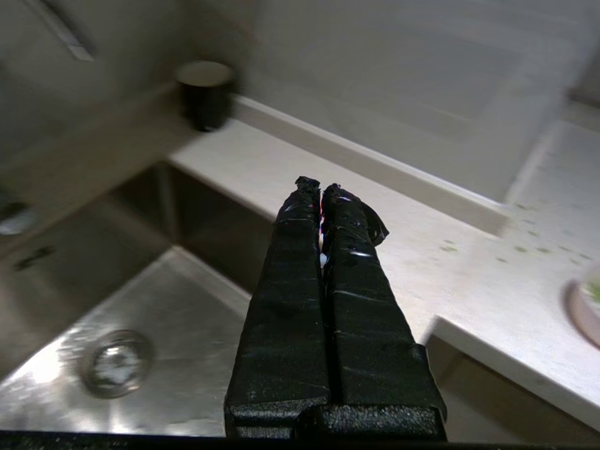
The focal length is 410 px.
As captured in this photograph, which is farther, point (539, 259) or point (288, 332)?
point (539, 259)

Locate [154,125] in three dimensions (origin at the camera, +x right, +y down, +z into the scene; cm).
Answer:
(-26.7, -18.3, 73.7)

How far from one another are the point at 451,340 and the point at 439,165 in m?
0.25

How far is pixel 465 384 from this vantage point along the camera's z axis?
546mm

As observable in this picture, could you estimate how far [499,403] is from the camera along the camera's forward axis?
53.0cm

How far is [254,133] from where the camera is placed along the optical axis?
74.2 cm

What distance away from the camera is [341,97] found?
636mm

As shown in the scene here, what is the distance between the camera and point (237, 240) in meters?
0.69

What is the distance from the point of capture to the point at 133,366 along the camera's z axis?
25.51 inches

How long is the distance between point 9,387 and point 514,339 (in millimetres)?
719

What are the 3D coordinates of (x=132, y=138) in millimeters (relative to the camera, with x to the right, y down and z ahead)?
(-295, -153, 708)

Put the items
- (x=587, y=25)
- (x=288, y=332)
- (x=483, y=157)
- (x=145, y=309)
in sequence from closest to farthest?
(x=288, y=332) < (x=587, y=25) < (x=483, y=157) < (x=145, y=309)

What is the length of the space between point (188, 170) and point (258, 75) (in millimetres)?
204

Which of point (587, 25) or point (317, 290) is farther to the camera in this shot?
point (587, 25)

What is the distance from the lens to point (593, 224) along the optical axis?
0.64m

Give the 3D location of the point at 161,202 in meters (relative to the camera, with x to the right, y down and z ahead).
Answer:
(-0.252, -0.042, 0.733)

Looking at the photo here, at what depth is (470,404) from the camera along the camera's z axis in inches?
22.32

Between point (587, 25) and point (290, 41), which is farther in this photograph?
point (290, 41)

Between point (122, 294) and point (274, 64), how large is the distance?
19.14 inches

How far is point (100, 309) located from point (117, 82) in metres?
0.40

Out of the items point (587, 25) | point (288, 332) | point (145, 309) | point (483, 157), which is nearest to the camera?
point (288, 332)

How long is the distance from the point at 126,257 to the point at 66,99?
0.28 metres

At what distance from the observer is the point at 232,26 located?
679 millimetres
